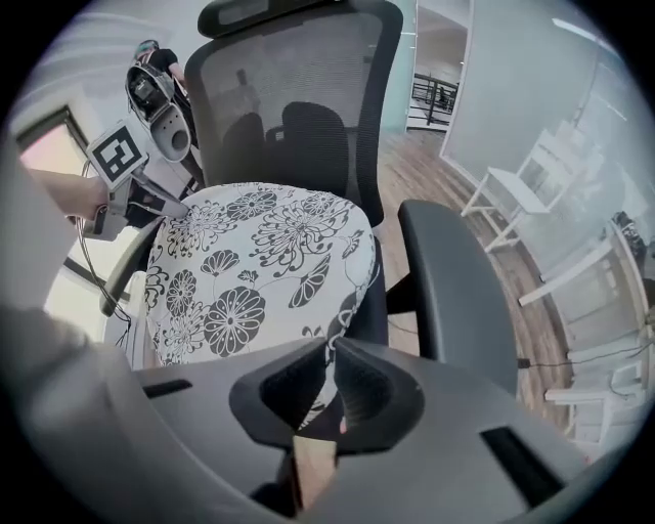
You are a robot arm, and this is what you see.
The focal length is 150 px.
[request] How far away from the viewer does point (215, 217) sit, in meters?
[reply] around 0.235 m
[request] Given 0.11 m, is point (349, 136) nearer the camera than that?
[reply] no
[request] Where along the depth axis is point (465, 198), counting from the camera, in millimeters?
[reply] around 1079 mm
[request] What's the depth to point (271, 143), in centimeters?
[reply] around 27.4 cm
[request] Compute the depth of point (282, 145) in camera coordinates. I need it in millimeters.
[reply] around 276 mm
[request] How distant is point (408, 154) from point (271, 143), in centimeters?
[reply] around 191.7 cm
